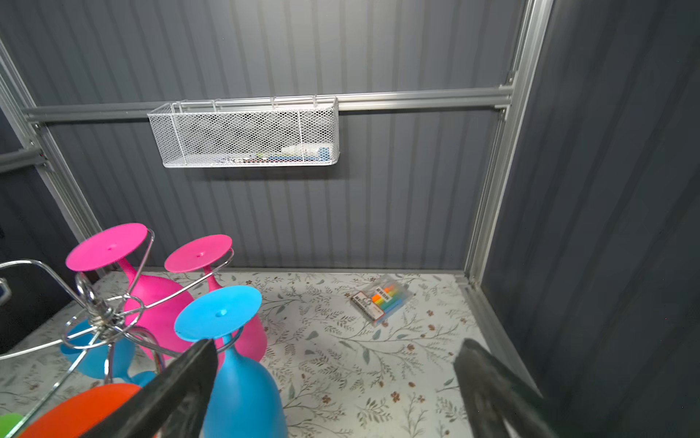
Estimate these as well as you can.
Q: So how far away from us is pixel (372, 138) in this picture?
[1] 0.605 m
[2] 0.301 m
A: [1] 0.605 m
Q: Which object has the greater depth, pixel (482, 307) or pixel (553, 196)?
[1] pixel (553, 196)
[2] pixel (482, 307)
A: [2] pixel (482, 307)
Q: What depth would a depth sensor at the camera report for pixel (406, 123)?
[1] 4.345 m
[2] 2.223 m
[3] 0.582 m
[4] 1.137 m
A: [3] 0.582 m
